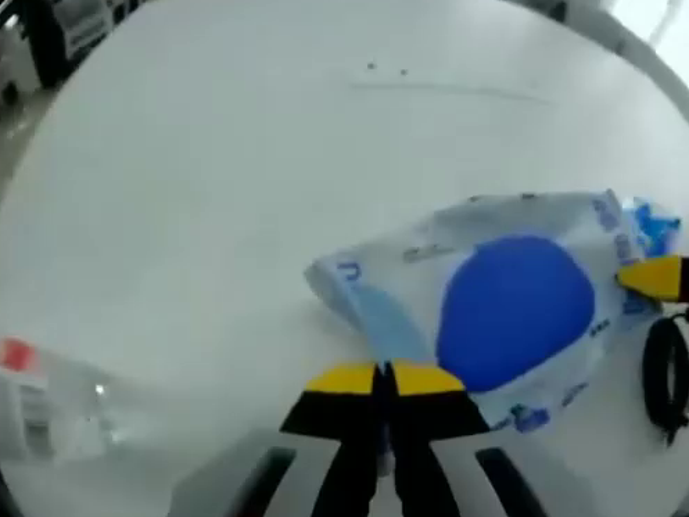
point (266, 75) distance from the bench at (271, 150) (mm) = 106
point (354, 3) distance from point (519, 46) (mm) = 298
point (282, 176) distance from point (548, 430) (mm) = 231
